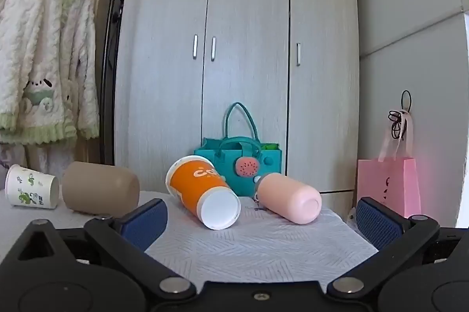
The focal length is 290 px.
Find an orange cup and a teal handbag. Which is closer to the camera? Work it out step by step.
Orange cup: at (192, 178), depth ≈ 41.3 cm
Teal handbag: at (240, 159), depth ≈ 94.0 cm
Depths: 41.3 < 94.0
Closer: orange cup
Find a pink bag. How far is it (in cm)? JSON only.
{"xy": [389, 180], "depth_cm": 92.7}
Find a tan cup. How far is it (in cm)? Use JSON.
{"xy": [98, 189], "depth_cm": 35.3}
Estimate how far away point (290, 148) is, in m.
1.212
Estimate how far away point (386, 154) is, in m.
1.003
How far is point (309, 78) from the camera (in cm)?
121.7
